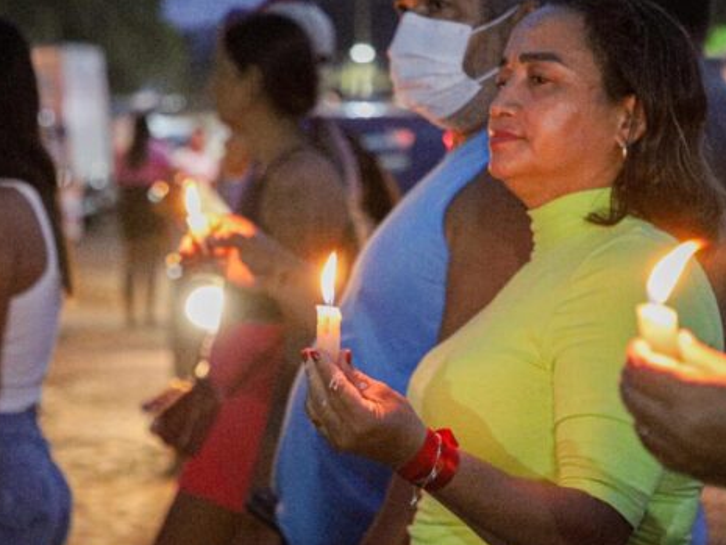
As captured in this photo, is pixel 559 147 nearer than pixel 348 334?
Yes

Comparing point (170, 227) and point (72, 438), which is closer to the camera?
point (72, 438)

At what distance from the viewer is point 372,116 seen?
2230 centimetres

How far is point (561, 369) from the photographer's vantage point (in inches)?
107

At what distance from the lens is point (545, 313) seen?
2784 mm

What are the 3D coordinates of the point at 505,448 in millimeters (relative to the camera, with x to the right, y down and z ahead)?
(197, 245, 2796)

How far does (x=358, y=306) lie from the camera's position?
145 inches

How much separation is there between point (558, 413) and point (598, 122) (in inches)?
19.2

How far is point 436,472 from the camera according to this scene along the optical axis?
2.62 m

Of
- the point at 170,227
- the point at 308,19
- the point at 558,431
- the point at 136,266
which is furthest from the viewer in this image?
the point at 136,266

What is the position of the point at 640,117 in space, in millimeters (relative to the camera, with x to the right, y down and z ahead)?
(409, -228, 2972)

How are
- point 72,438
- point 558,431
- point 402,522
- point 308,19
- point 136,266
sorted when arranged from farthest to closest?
point 136,266
point 72,438
point 308,19
point 402,522
point 558,431

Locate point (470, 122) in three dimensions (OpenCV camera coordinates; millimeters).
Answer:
(211, -294, 3958)

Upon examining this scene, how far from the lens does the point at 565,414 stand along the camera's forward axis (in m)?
2.68

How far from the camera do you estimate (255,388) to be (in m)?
5.63

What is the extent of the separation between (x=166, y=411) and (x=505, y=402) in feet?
9.27

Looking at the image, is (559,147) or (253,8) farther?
(253,8)

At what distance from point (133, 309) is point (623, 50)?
1897 centimetres

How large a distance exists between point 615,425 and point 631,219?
41 centimetres

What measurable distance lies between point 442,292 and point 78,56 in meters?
38.4

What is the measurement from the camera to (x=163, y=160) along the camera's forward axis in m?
30.9

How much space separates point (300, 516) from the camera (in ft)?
13.1

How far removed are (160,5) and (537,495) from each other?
2934 inches
